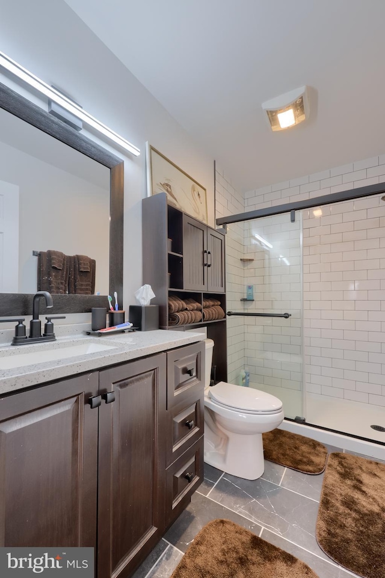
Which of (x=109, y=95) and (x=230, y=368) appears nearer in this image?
(x=109, y=95)

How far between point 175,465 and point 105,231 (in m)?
1.27

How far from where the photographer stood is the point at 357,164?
105 inches

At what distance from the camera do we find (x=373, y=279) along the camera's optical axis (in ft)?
8.58

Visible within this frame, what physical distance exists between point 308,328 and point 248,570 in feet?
7.71

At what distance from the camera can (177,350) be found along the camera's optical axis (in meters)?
1.12

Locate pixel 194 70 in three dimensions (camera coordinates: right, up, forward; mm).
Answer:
(14, 1460, 1631)

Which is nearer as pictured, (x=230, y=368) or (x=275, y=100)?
(x=275, y=100)

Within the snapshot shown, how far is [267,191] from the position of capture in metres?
3.22

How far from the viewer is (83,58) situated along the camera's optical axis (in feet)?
4.45

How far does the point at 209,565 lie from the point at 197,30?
106 inches

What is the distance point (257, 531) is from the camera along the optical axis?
4.00 feet

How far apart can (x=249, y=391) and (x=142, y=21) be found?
238 cm

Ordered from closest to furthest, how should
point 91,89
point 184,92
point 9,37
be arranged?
point 9,37, point 91,89, point 184,92

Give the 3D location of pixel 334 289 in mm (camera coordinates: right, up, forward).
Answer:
(1631, -7, 2816)

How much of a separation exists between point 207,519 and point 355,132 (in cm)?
310

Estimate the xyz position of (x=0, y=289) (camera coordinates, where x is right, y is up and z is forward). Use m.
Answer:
(-0.80, 0.00, 1.02)

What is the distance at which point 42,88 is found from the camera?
1.10 metres

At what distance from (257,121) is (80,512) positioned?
2.62 metres

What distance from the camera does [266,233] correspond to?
2615 mm

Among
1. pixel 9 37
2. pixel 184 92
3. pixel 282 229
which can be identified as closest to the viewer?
pixel 9 37

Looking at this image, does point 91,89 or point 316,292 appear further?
point 316,292

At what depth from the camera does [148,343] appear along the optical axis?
1011 millimetres
